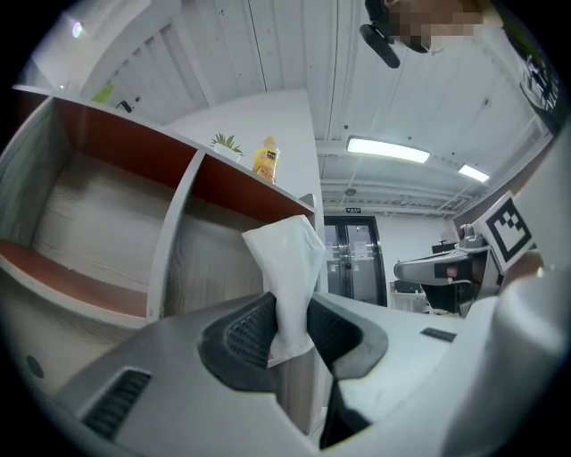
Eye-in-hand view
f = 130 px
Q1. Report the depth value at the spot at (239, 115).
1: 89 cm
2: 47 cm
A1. 1

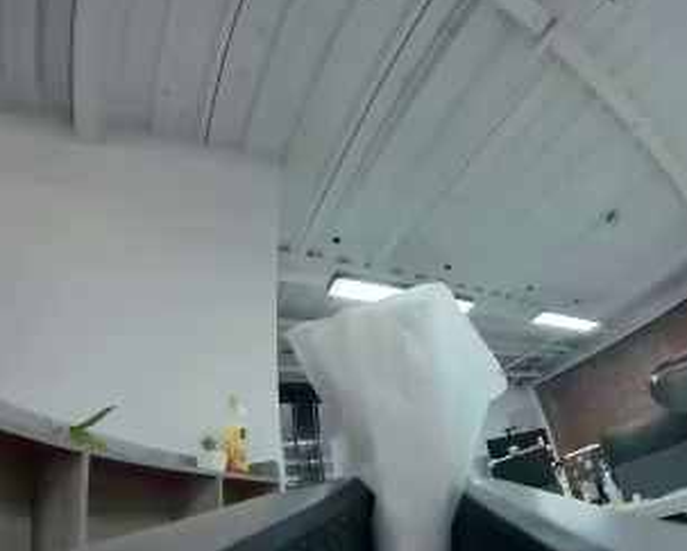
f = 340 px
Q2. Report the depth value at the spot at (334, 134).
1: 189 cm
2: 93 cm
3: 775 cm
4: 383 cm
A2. 1

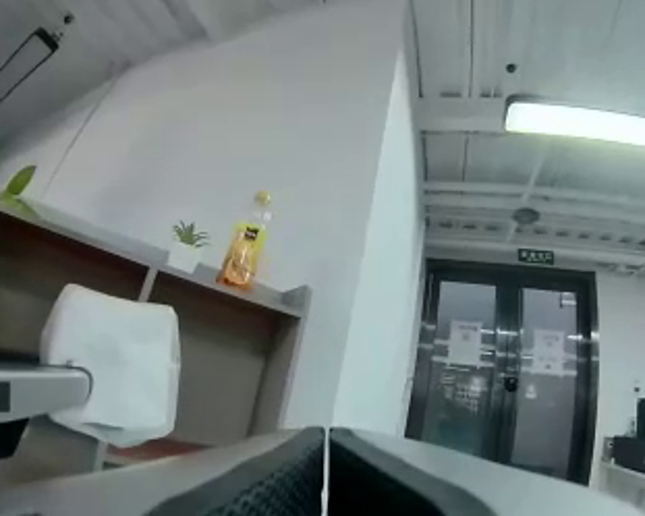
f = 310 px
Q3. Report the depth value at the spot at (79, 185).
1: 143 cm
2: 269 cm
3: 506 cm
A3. 1

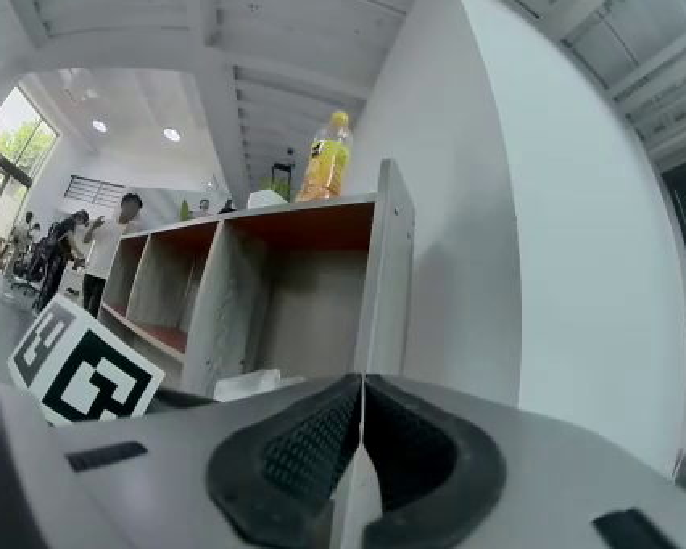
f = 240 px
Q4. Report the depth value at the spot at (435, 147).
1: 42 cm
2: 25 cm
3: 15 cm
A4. 1

